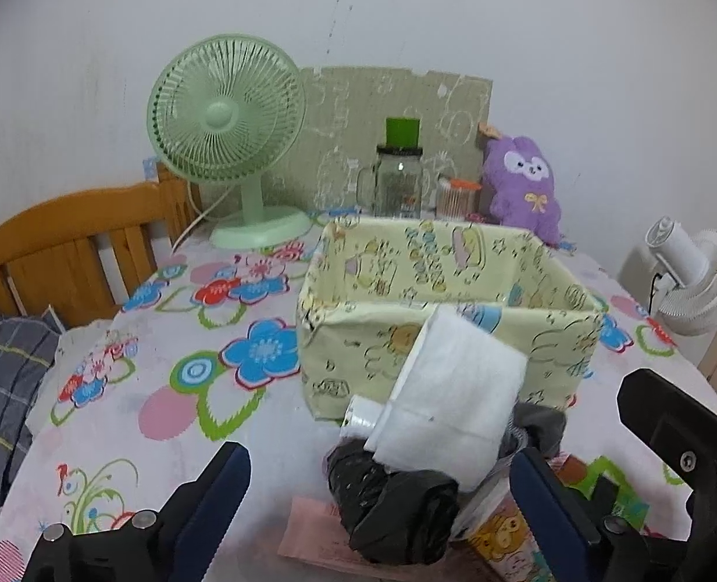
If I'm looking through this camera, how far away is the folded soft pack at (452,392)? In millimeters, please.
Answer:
174 mm.
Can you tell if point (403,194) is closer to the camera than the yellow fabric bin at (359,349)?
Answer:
Nope
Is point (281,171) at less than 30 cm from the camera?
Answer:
Nope
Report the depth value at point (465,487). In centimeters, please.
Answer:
It's about 16.7 cm away.
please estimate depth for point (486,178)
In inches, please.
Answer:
23.6 in, roughly.
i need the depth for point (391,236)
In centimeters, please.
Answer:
About 32.5 cm from the camera.
